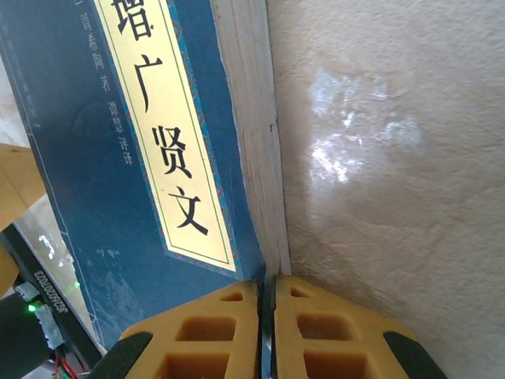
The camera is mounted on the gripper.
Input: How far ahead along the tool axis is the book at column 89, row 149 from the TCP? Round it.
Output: 4 centimeters
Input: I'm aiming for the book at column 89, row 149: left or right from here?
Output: Left
